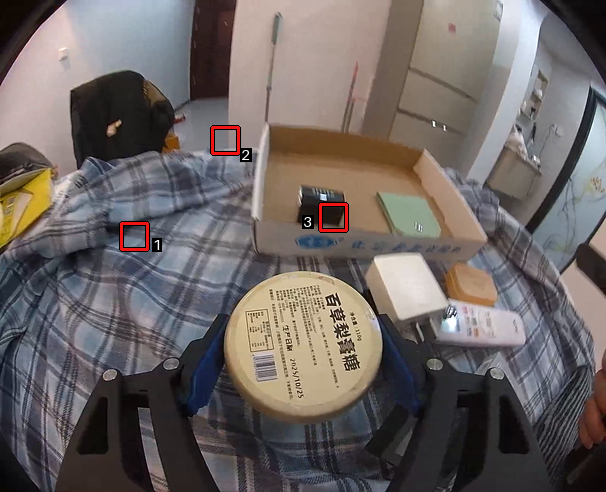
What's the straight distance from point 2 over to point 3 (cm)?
220.9
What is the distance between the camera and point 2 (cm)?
196.8
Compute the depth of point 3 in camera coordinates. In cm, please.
20.6
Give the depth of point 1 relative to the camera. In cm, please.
18.2
